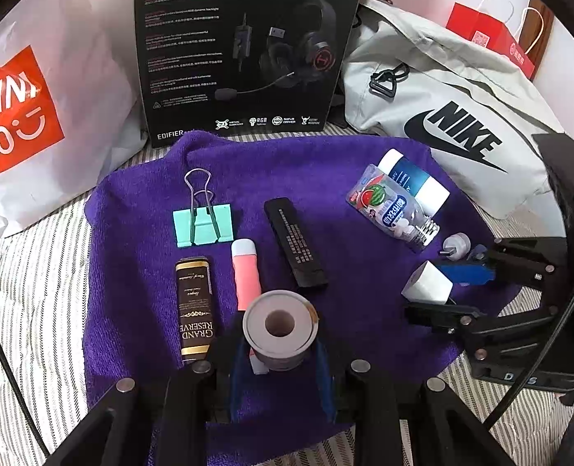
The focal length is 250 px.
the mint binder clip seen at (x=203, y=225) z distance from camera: 0.171 m
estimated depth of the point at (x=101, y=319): 0.102 m
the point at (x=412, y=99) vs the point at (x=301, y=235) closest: the point at (x=301, y=235)
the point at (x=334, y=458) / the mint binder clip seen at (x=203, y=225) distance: 0.178 m
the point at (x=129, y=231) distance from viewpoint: 0.161 m
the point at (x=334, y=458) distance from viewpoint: 0.105 m
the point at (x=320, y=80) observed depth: 0.244 m
